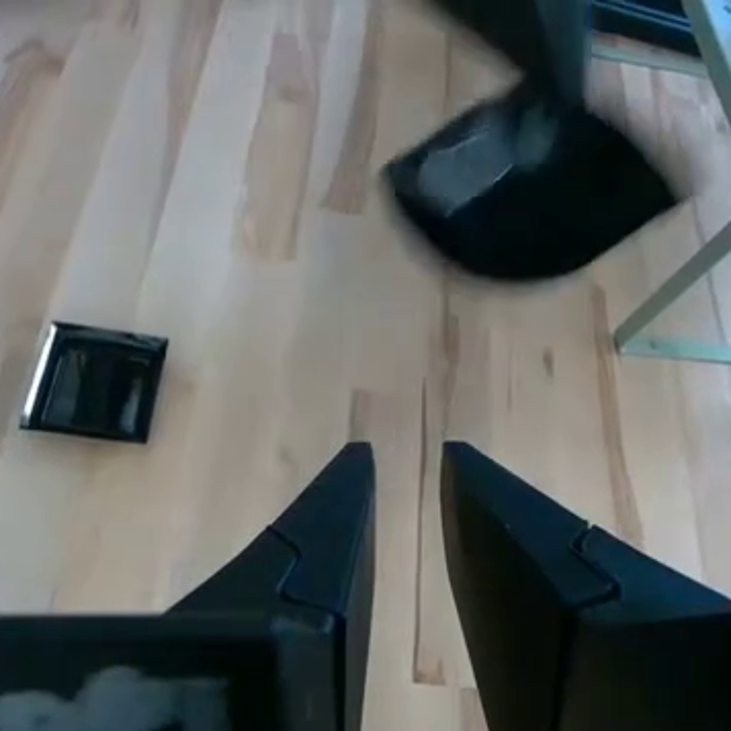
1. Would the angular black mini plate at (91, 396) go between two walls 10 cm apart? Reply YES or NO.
YES.
